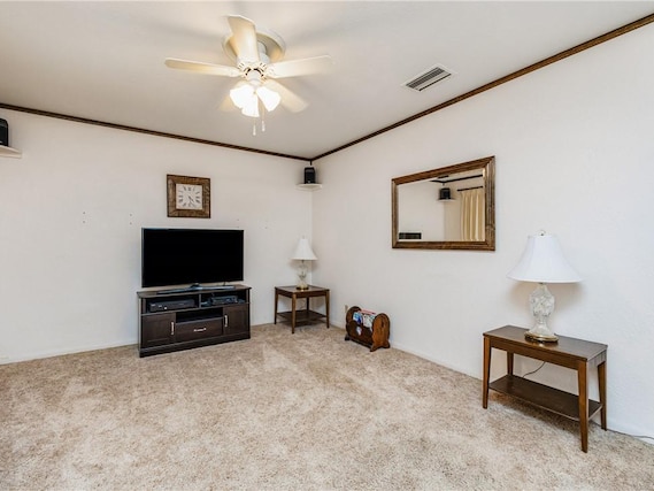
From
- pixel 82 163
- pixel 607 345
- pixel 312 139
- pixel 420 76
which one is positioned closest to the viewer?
pixel 607 345

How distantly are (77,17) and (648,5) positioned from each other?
330cm

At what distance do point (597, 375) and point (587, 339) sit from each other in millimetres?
228

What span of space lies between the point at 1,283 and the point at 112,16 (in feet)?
9.15

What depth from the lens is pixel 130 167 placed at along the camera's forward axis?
12.1ft

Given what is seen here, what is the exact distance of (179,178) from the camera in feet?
13.1

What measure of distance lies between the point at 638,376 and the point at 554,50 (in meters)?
2.19

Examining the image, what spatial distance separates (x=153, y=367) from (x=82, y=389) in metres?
0.59

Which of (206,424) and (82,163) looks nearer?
(206,424)

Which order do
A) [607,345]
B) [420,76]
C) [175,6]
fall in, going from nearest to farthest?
[175,6], [607,345], [420,76]

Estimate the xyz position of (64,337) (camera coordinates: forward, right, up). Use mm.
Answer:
(3337, -2777, -972)

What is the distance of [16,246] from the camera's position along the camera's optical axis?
309 centimetres

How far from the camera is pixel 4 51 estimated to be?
2.19 m

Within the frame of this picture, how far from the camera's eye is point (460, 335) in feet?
10.1

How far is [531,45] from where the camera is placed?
227 cm

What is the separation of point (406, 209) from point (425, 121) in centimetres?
91

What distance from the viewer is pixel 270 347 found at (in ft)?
12.1

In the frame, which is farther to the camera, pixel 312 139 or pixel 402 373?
pixel 312 139

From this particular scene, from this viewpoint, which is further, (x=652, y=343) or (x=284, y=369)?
(x=284, y=369)

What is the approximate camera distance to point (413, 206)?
11.6ft

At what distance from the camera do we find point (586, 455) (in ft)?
6.24

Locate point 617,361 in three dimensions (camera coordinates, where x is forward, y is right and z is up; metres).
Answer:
(2.16, 1.84, -0.74)

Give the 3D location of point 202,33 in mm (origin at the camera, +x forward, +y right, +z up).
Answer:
(2046, -793, 1347)
